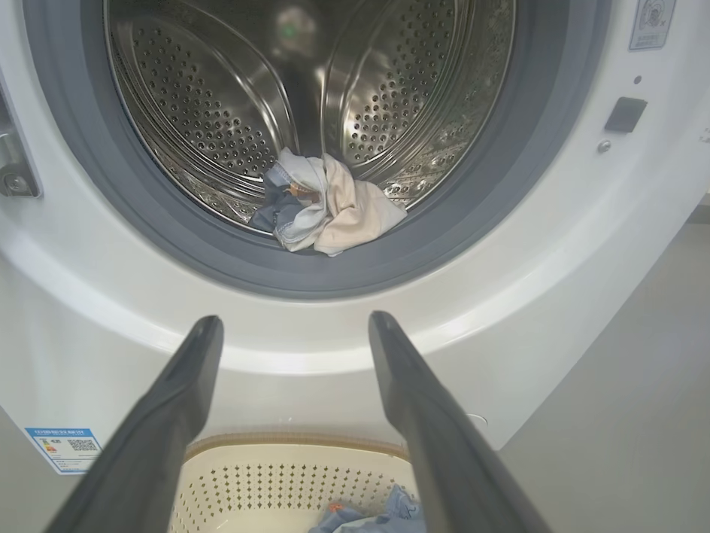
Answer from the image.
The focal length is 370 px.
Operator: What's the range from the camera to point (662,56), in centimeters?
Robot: Point (662,56) appears at a camera distance of 22.6cm.
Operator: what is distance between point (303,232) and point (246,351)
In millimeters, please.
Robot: Going straight from point (303,232) to point (246,351) covers 115mm.
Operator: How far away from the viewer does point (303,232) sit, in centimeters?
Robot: The range from the camera to point (303,232) is 31.2cm.
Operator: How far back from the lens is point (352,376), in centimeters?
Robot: In camera coordinates, point (352,376) has a depth of 34.7cm.
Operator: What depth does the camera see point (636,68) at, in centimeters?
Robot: Along the camera's viewing axis, point (636,68) is 22.9cm out.
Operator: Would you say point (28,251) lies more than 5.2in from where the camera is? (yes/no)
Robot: Yes.
